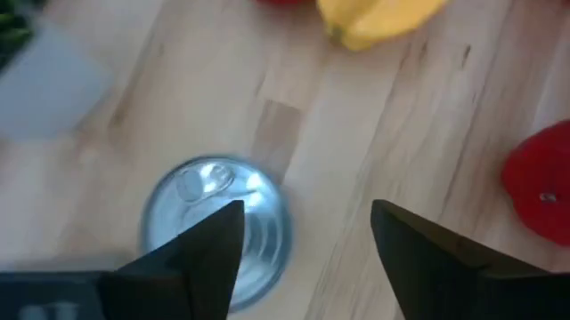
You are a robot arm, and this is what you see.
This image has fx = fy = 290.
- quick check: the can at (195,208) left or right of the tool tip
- Should be left.
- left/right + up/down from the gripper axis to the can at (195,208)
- Shift 2.5 inches left and 1.1 inches down.
